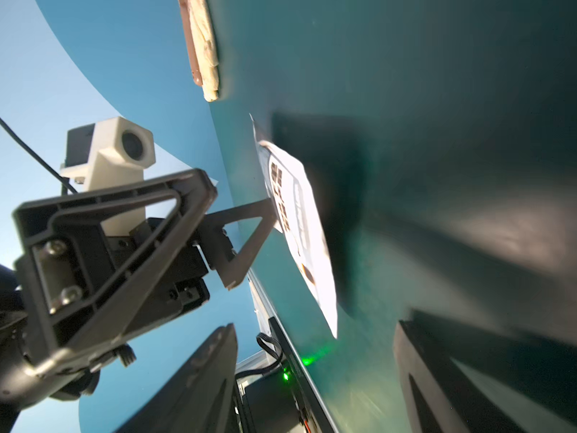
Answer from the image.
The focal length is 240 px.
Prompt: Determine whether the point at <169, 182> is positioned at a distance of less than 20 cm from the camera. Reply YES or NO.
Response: YES

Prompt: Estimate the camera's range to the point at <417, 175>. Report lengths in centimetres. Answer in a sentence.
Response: The camera sees the point at <417, 175> at a depth of 7.0 cm.

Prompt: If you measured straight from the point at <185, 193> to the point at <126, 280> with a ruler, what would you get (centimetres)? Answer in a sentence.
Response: From the point at <185, 193> to the point at <126, 280> it is 4.4 cm.

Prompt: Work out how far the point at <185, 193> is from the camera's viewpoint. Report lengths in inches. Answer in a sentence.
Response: The distance between the lens and the point at <185, 193> is 4.4 in.

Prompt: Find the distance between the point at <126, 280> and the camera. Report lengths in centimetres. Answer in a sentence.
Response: The point at <126, 280> sits 11.5 cm from the camera.

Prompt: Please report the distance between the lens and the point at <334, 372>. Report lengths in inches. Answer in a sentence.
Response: The camera sees the point at <334, 372> at a depth of 7.5 in.

